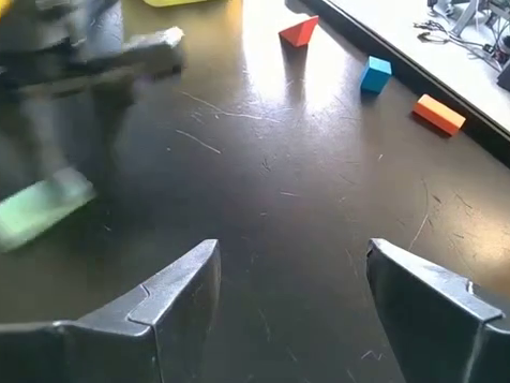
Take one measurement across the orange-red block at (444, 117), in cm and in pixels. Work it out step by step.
Real size ≈ 6.0 cm
Edges: (418, 101), (460, 128)
Apparent size = sqrt((460 - 418)^2 + (128 - 101)^2) = 50 px
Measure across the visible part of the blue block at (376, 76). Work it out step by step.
Real size ≈ 3.9 cm
Edges: (372, 91), (382, 61)
Apparent size = sqrt((382 - 372)^2 + (91 - 61)^2) = 32 px
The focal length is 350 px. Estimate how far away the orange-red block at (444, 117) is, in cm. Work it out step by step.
Distance = focal length * real size / apparent size = 350 * 6.0 / 50 = 42.0 cm
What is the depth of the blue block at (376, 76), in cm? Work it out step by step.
Distance = focal length * real size / apparent size = 350 * 3.9 / 32 = 42.7 cm
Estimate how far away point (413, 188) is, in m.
0.37
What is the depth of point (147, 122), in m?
0.34
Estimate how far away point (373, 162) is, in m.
0.38
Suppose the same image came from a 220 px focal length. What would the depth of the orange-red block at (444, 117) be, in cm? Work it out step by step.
Distance = focal length * real size / apparent size = 220 * 6.0 / 50 = 26.4 cm
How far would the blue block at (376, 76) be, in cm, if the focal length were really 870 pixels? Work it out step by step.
Distance = focal length * real size / apparent size = 870 * 3.9 / 32 = 106.0 cm
